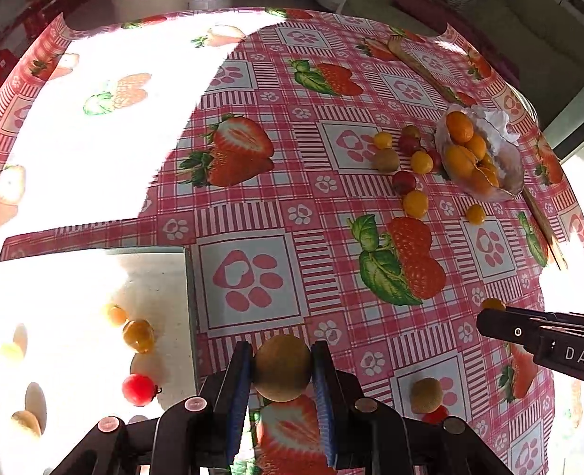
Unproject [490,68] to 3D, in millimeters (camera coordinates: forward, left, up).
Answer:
(393, -381, 342)

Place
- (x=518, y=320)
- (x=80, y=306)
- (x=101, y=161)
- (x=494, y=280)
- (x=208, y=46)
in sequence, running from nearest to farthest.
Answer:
(x=518, y=320), (x=80, y=306), (x=101, y=161), (x=494, y=280), (x=208, y=46)

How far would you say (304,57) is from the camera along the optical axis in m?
0.340

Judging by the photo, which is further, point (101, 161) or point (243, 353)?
point (101, 161)

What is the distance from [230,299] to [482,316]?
6.94 inches

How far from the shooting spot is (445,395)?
0.185 m

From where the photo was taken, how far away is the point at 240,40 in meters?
0.339

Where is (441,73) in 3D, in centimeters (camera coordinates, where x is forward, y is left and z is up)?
(41.8, -27.0, 30.8)

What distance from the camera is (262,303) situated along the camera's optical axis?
192 millimetres

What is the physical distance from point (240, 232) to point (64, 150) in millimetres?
212

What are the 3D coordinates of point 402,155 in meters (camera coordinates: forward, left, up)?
(0.284, -0.116, 0.088)

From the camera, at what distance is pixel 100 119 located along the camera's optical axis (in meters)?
0.242

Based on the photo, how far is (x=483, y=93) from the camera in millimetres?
411

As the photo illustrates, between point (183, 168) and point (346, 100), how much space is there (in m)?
0.200

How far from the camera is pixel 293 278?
0.671 ft

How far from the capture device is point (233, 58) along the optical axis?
1.023 ft

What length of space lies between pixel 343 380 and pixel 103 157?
0.871 feet

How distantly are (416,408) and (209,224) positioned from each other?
20.3 centimetres

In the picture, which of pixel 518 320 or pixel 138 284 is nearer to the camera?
pixel 518 320

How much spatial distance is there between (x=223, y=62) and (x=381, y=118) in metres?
0.199

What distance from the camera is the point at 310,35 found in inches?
14.88

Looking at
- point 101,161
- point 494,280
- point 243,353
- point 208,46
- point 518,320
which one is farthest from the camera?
point 208,46

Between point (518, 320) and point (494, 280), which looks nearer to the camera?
point (518, 320)
